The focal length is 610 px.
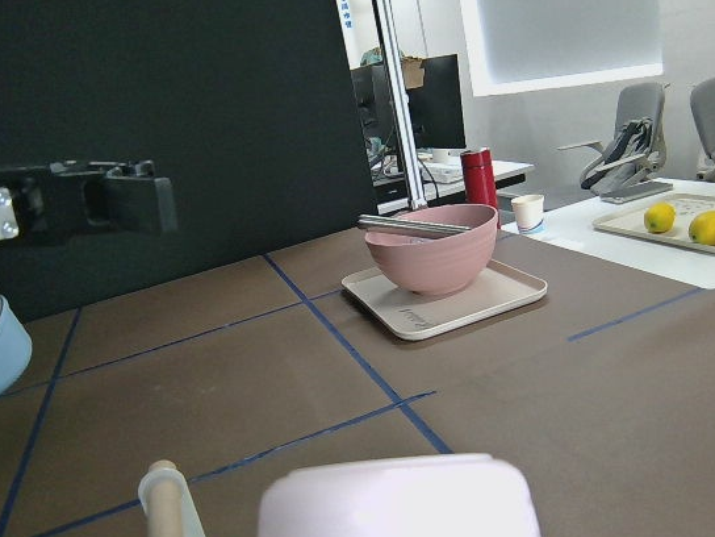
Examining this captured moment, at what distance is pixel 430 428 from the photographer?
0.571 meters

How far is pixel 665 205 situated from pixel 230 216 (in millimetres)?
909

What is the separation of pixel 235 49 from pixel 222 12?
73 millimetres

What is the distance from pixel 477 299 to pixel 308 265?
1.490ft

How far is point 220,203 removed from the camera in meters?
1.309

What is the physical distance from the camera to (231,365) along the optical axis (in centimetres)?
81.1

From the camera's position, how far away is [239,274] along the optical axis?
1.247 meters

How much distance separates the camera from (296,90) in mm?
1315

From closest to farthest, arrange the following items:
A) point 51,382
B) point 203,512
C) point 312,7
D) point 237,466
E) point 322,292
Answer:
point 203,512 → point 237,466 → point 51,382 → point 322,292 → point 312,7

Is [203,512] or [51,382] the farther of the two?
[51,382]

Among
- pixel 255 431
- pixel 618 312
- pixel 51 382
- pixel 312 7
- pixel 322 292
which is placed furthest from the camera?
pixel 312 7

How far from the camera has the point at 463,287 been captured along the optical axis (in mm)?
889

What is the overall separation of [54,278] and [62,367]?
358mm

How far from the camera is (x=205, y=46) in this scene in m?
1.232

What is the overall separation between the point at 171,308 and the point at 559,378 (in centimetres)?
74.5

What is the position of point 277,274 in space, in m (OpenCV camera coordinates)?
(-0.156, 0.012, 1.188)

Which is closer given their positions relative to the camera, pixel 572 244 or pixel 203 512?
pixel 203 512

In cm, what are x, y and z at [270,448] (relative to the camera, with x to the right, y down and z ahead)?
(-8.6, 17.7, 59.7)

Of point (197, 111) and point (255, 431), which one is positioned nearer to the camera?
point (255, 431)

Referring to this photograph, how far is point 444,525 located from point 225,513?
46.2 centimetres

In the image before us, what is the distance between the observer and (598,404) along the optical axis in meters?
0.551

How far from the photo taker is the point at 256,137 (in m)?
1.306

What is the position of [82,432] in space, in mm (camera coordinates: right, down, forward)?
(-327, 194, 714)
